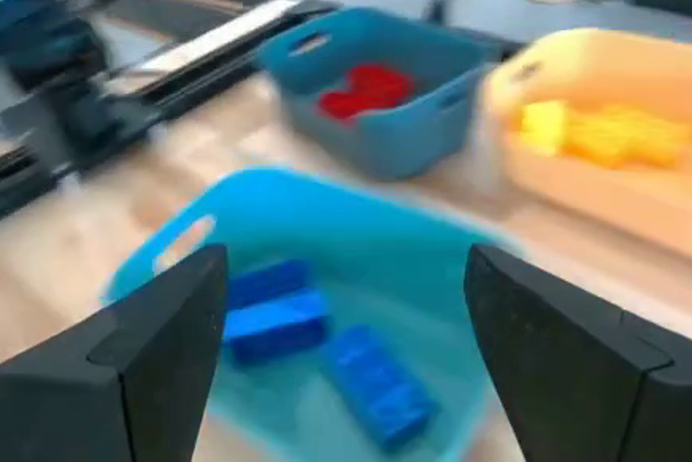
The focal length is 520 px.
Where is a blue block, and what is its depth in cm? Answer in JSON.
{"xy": [391, 404], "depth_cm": 26.7}
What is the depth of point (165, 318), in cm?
7.2
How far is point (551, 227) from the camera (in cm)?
36.6
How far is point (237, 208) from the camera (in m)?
0.344
